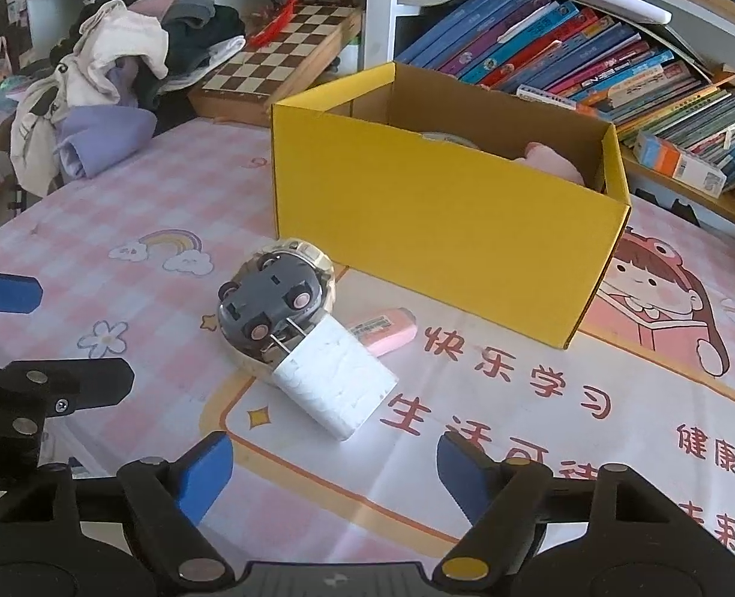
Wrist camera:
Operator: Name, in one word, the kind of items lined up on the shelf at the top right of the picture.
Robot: Books
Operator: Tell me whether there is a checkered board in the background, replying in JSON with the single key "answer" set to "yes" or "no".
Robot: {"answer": "yes"}
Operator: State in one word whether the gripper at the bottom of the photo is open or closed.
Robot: Open
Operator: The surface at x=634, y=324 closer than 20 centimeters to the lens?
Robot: no
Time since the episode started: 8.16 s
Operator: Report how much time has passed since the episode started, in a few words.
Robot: 8.16 s
